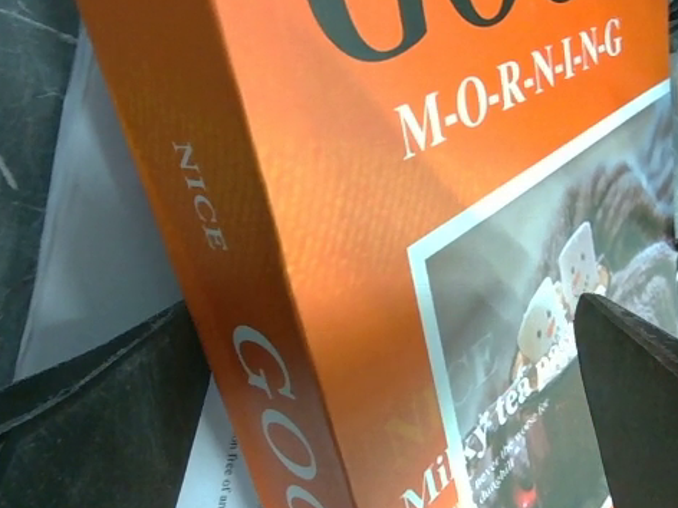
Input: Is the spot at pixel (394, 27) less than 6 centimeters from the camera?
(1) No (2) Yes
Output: 1
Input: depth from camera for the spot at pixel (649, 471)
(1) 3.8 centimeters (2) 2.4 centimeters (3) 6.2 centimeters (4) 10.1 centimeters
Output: 4
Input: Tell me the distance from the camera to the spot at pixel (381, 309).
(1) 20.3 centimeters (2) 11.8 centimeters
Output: 2
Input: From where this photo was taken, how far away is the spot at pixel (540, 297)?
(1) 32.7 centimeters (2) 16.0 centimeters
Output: 2
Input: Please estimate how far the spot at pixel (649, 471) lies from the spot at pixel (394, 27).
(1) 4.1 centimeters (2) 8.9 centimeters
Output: 2
